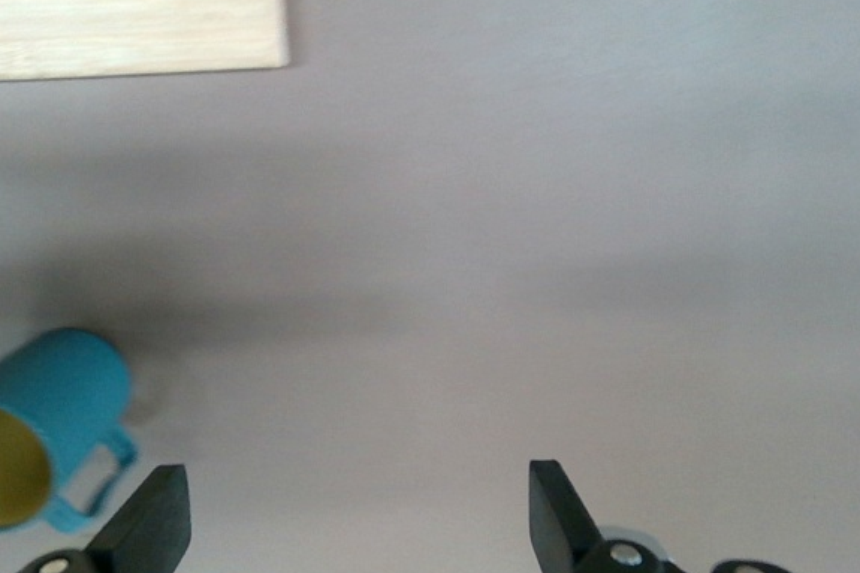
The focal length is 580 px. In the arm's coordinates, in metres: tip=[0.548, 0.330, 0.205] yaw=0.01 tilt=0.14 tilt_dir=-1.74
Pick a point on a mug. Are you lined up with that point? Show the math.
Mug: pixel (3, 442)
Going straight down, the gripper lands at: (386, 272)
Error right in the picture: about -0.219 m
Error up in the picture: about -0.083 m
Picture right, in the arm's axes = (cos(yaw), sin(yaw)) = (cos(0.01), sin(0.01)) = (1.000, 0.010)
Picture up, in the arm's axes = (-sin(yaw), cos(yaw)) = (-0.010, 1.000)
Move = error right * picture right + error up * picture up = -0.219 * (1.000, 0.010) + (-0.083) * (-0.010, 1.000) = (-0.218, -0.085) m
Goal = tip + move = (0.548, 0.330) + (-0.218, -0.085) = (0.330, 0.245) m
Length of the move = sqrt((-0.218)^2 + (-0.085)^2) = 0.234 m
Lined up (within 0.02 m)? 0.234 >= 0.02, so no
